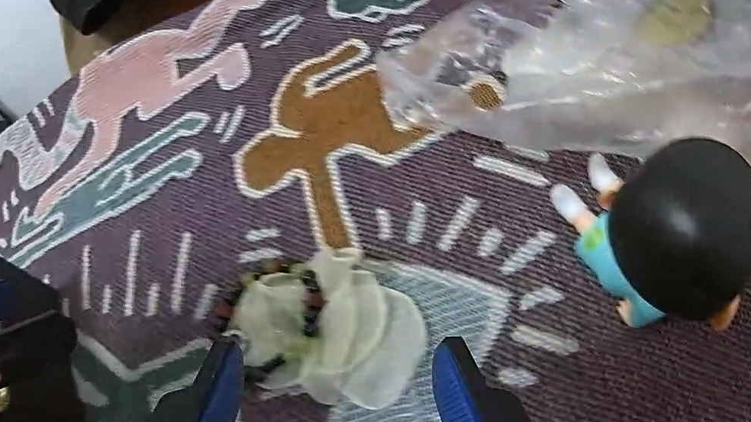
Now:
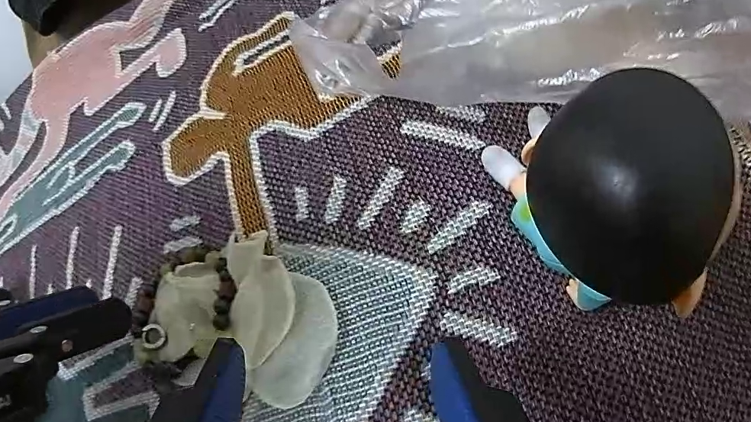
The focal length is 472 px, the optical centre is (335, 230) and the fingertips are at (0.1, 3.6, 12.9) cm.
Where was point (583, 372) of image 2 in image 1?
[634, 377]
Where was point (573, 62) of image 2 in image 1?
[641, 122]
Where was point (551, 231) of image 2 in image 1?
[625, 261]
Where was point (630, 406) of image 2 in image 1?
[670, 405]
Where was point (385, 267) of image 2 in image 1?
[465, 285]
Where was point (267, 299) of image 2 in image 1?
[357, 310]
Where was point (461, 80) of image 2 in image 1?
[547, 130]
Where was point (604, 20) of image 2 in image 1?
[671, 91]
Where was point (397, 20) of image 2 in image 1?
[469, 62]
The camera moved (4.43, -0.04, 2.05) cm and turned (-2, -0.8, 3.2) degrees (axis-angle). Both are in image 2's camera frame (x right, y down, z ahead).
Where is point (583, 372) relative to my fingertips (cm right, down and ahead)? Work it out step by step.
In image 1: (634, 377)
Lens distortion: too large to triangulate
Estimated depth ≈ 14.4 cm
Right of the camera ≈ 8.7 cm
Down from the camera ≈ 5.0 cm
From the fingertips = (right, down, depth) - fingertips = (8.7, 5.0, 14.4) - (0.1, 3.6, 12.9) = (8.6, 1.4, 1.5) cm
Between the fingers? no
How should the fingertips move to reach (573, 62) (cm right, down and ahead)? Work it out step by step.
In image 1: (641, 122)
Lens distortion: too large to triangulate
Estimated depth ≈ 12.9 cm
Right of the camera ≈ 7.6 cm
Down from the camera ≈ -5.4 cm
From the fingertips = (right, down, depth) - fingertips = (7.6, -5.4, 12.9) - (0.1, 3.6, 12.9) = (7.5, -9.0, 0.0) cm
Between the fingers? no
